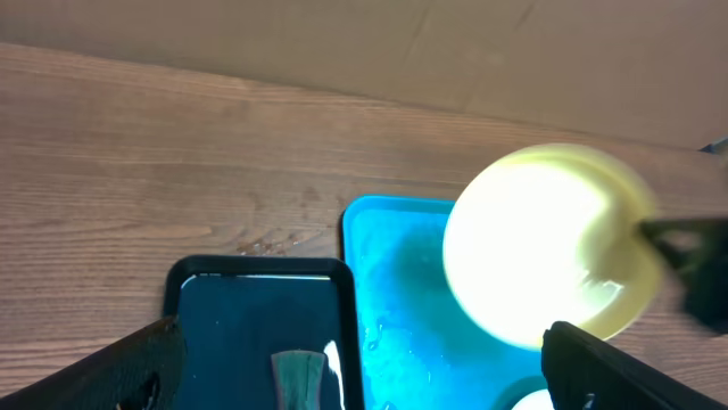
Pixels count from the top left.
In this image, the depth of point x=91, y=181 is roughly 41.2 centimetres.
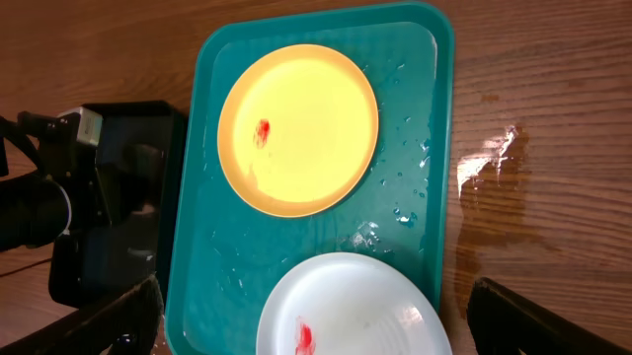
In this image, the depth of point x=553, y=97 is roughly 27.6 centimetres.
